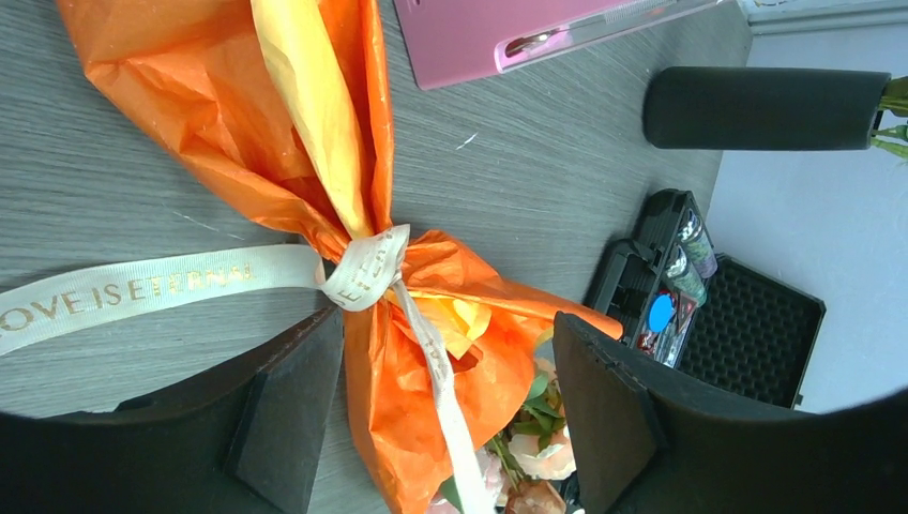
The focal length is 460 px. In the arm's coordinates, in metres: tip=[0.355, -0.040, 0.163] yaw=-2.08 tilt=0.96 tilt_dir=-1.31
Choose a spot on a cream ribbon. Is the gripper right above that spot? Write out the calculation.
Cream ribbon: pixel (84, 299)
Where the gripper would land: (251, 241)
Error right in the image ≈ -0.075 m
Error up in the image ≈ -0.013 m
Image right, in the arm's axes = (cos(yaw), sin(yaw)) = (cos(-2.08), sin(-2.08)) = (-0.487, -0.873)
Image up, in the arm's axes = (-sin(yaw), cos(yaw)) = (0.873, -0.487)
Move = error right × image right + error up × image up = -0.075 × (-0.487, -0.873) + (-0.013) × (0.873, -0.487) = (0.025, 0.072) m
New position = tip + move = (0.355, -0.040) + (0.025, 0.072) = (0.380, 0.032) m
Distance to move = √(0.025² + 0.072²) = 0.076 m
Lined up (within 0.02 m)? 0.076 ≥ 0.02, so no
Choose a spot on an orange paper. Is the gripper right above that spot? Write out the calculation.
Orange paper: pixel (168, 53)
Where the gripper would land: (251, 241)
Error right in the image ≈ -0.037 m
Error up in the image ≈ 0.087 m
Image right, in the arm's axes = (cos(yaw), sin(yaw)) = (cos(-2.08), sin(-2.08)) = (-0.487, -0.873)
Image up, in the arm's axes = (-sin(yaw), cos(yaw)) = (0.873, -0.487)
Move = error right × image right + error up × image up = -0.037 × (-0.487, -0.873) + 0.087 × (0.873, -0.487) = (0.094, -0.010) m
New position = tip + move = (0.355, -0.040) + (0.094, -0.010) = (0.449, -0.050) m
Distance to move = √(0.094² + (-0.010)²) = 0.095 m
Lined up (within 0.02 m)? 0.095 ≥ 0.02, so no
